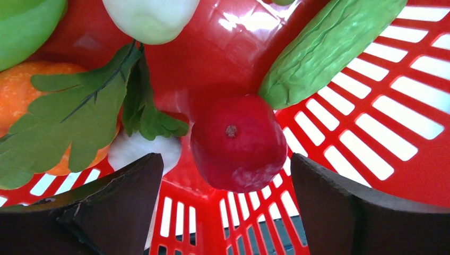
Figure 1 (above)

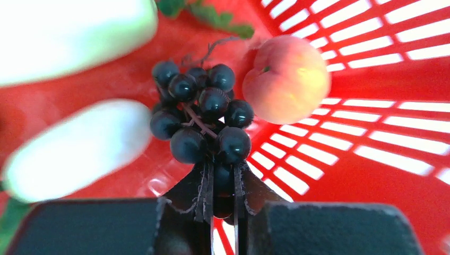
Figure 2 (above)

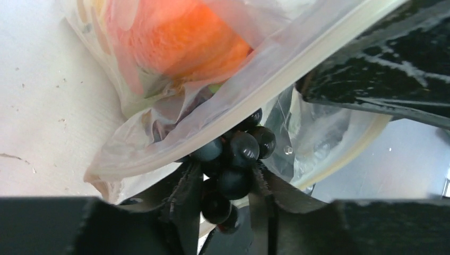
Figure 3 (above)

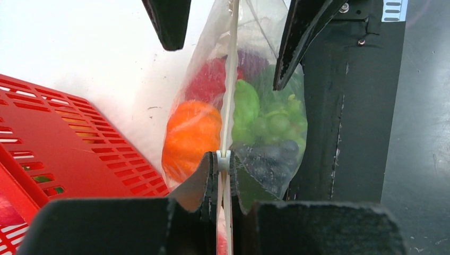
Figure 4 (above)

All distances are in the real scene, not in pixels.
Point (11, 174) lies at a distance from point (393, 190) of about 42.8 centimetres.
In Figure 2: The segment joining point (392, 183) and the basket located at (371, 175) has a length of 1.2 centimetres.
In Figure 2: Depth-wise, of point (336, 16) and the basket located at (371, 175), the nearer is the basket located at (371, 175).
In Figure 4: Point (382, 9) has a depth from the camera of 30.8 centimetres.
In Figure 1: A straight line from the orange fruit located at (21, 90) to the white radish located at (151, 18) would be 8.8 centimetres long.
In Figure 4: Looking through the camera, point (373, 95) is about 31.9 centimetres away.
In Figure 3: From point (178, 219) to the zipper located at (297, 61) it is 6.1 centimetres.
